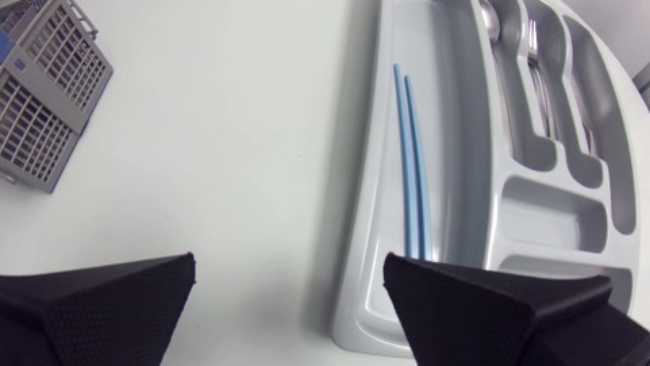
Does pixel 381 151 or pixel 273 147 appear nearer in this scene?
pixel 381 151

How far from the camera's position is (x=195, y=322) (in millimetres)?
176

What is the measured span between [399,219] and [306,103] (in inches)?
4.46

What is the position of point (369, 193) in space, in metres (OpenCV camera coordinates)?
(0.025, 0.006, 0.168)

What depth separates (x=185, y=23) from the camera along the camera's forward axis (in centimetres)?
26.7

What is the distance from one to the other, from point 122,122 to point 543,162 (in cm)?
35.1

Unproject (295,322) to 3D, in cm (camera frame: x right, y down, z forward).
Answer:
(-1.7, 8.9, 18.1)

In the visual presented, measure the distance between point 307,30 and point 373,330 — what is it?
0.26 m

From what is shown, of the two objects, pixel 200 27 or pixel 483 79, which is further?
pixel 200 27

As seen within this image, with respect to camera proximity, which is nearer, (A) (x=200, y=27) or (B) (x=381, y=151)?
(B) (x=381, y=151)

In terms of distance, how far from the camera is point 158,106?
231mm

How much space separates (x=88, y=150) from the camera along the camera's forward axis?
0.701ft

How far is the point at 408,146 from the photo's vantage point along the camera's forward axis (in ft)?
0.73

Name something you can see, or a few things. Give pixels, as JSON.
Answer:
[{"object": "drawer organizer", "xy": [362, 292]}]

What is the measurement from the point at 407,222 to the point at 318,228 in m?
0.06

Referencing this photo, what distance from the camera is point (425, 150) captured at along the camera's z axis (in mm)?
226

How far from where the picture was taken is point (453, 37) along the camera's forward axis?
0.861 ft

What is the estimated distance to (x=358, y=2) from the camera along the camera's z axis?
285 millimetres
